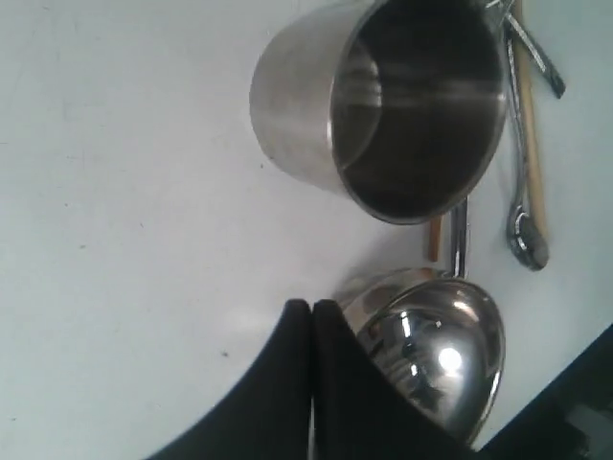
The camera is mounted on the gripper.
Q1. Is the surface at (x=535, y=140) more than 50cm from where the picture was taken?
A: Yes
B: No
A1. B: No

Q2. How far back from the lens is the surface at (x=113, y=165)?
A: 19.5cm
B: 43.1cm
C: 64.1cm
D: 29.0cm
A2. A: 19.5cm

Q3. Give the depth of the surface at (x=522, y=169) relative to the camera.
A: 18.8cm
B: 32.2cm
A3. B: 32.2cm

Q4. What distance separates the surface at (x=522, y=169) from the surface at (x=166, y=166)?
A: 5.1cm
B: 2.4cm
C: 23.8cm
D: 11.0cm
A4. C: 23.8cm

Q5. Along the viewing direction, how far away is the surface at (x=172, y=139)?
A: 82.8cm
B: 41.1cm
C: 20.4cm
A5. C: 20.4cm

Q6. how far is the surface at (x=113, y=165) from the surface at (x=309, y=253) in real life
A: 6.2cm
B: 10.7cm
C: 3.6cm
D: 18.6cm
A6. B: 10.7cm

Q7. Find the depth of the surface at (x=166, y=166).
A: 20.5cm
B: 7.7cm
C: 12.6cm
D: 4.7cm
A7. A: 20.5cm

